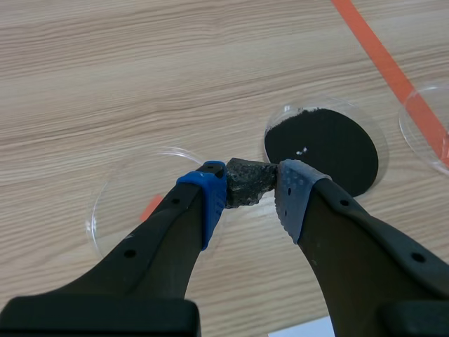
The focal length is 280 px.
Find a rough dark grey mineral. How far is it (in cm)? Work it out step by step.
Position in the image: (250, 178)
Edges: (227, 183), (275, 184)
Apparent span = √((275 − 227)² + (184 − 183)²) = 48 px
Physical span ≈ 2.6 cm
Distance from the camera = focal length × physical span / apparent span = 280 × 2.6 / 48 = 15.2 cm
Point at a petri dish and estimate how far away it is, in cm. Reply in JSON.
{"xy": [424, 131], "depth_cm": 22.2}
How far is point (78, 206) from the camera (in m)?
0.196
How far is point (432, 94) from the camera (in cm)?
24.1
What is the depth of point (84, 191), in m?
0.201
